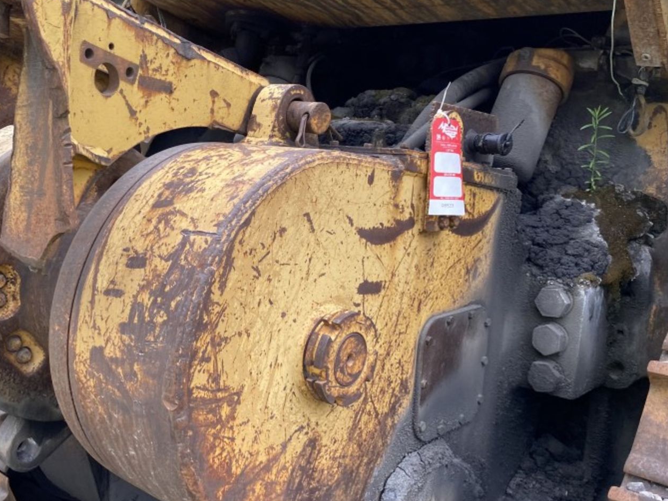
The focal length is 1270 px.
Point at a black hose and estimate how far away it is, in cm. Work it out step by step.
Pixel: (454, 98)
Edge pixels: (398, 145), (503, 60)
Span in pixels = √((503 − 398)² + (145 − 60)²) = 135 px
Real span ≈ 21.5 cm
Depth = focal length × real span / span in pixels = 1270 × 21.5 / 135 = 202.3 cm
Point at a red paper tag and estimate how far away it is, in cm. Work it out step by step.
Pixel: (445, 165)
Edge pixels: (445, 112), (446, 214)
Span in pixels = √((446 − 445)² + (214 − 112)²) = 102 px
Real span ≈ 13.6 cm
Depth = focal length × real span / span in pixels = 1270 × 13.6 / 102 = 169.3 cm
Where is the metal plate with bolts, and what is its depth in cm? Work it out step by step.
Pixel: (451, 370)
Edge pixels: (432, 440), (466, 306)
Span in pixels = √((466 − 432)² + (440 − 306)²) = 138 px
Real span ≈ 19.3 cm
Depth = focal length × real span / span in pixels = 1270 × 19.3 / 138 = 177.6 cm
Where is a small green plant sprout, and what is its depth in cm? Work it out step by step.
Pixel: (594, 145)
Edge pixels: (592, 190), (599, 106)
Span in pixels = √((599 − 592)² + (190 − 106)²) = 84 px
Real span ≈ 12.8 cm
Depth = focal length × real span / span in pixels = 1270 × 12.8 / 84 = 193.5 cm
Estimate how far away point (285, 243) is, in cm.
151.3
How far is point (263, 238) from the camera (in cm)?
148.8
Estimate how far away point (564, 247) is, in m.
1.874
